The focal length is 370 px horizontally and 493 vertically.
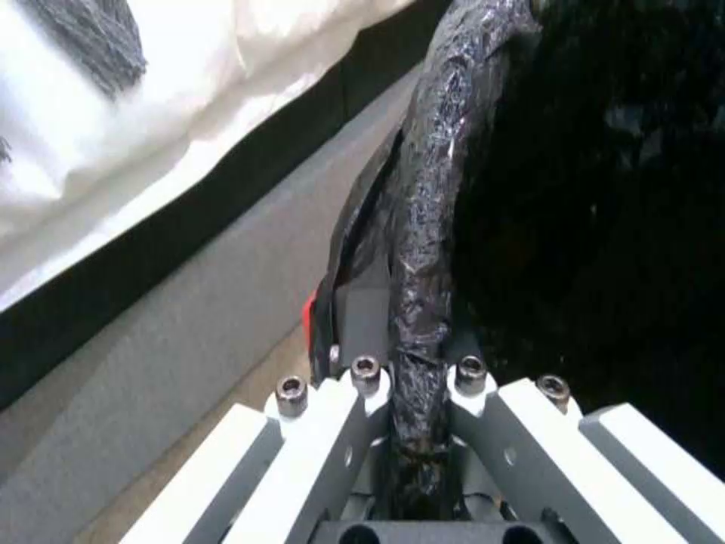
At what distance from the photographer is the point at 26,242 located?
226 mm

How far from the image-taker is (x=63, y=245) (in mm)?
250

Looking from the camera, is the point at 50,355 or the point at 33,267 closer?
the point at 33,267

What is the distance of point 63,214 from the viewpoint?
237 mm

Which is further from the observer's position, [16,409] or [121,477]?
[121,477]

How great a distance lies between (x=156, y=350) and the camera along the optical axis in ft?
1.306

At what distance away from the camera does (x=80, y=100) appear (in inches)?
8.67

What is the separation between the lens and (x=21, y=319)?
27.5cm

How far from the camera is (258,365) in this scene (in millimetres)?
535

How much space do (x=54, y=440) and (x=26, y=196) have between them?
231 mm

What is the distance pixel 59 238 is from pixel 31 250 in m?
0.015

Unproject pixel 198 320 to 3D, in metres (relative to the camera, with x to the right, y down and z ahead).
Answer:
(-0.193, 0.040, 0.428)

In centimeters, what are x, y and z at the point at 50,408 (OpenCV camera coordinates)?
(-29.1, 9.3, 33.8)

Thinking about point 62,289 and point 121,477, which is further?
point 121,477

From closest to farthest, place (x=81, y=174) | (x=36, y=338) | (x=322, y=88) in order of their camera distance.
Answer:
(x=81, y=174), (x=36, y=338), (x=322, y=88)

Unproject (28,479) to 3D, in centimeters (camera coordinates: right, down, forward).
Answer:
(-31.7, 14.5, 34.6)

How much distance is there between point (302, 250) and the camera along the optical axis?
0.539 m

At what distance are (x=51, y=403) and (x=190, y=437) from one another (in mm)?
160

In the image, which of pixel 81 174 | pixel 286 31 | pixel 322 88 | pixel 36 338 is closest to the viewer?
pixel 81 174

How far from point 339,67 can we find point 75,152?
0.374 m

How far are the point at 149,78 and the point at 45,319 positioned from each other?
17.1 centimetres

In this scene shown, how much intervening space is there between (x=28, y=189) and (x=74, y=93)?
49mm

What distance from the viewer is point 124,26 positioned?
0.750 ft
